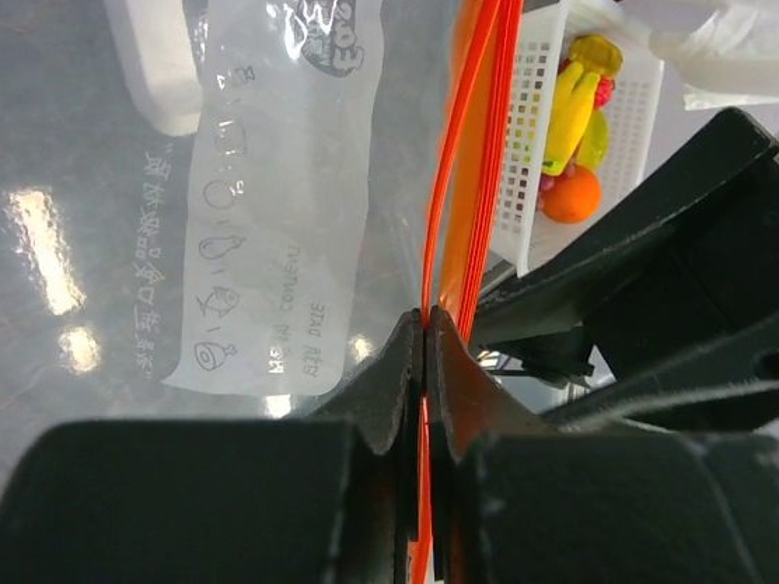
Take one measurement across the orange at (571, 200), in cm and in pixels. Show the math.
Physical size ≈ 7.4 cm
Endpoints: (554, 220), (595, 174)
Size in pixels = √((595 − 554)² + (220 − 174)²) = 62 px
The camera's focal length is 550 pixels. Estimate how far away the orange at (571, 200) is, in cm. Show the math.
Distance from the camera = focal length × physical size ÷ size in pixels = 550 × 7.4 ÷ 62 = 65.6 cm
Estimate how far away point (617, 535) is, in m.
0.03
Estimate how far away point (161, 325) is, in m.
0.33
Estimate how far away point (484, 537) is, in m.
0.03
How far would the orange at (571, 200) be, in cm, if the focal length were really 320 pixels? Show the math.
Distance from the camera = focal length × physical size ÷ size in pixels = 320 × 7.4 ÷ 62 = 38.2 cm
